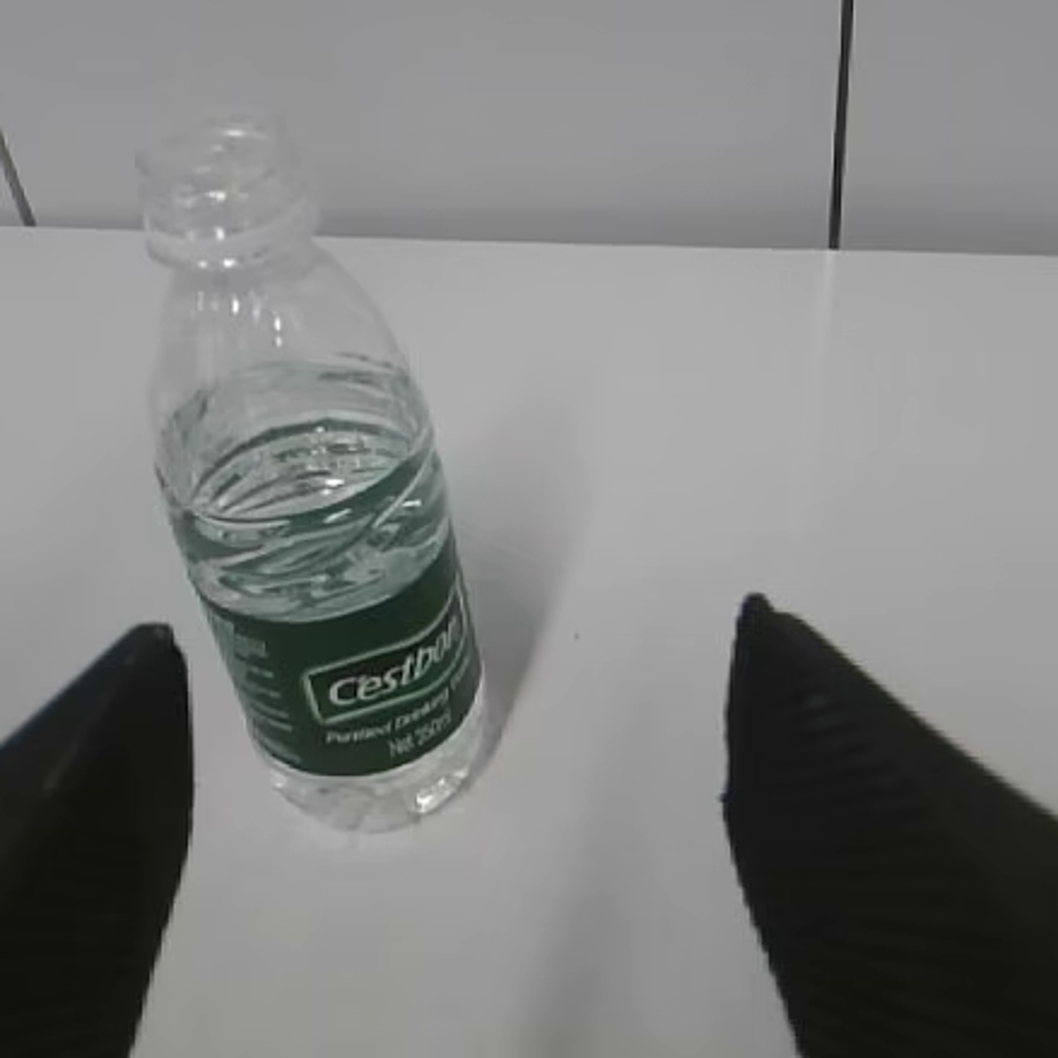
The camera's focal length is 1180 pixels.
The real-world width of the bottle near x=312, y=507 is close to 5.9 cm.
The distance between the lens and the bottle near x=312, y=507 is 23.8 cm.
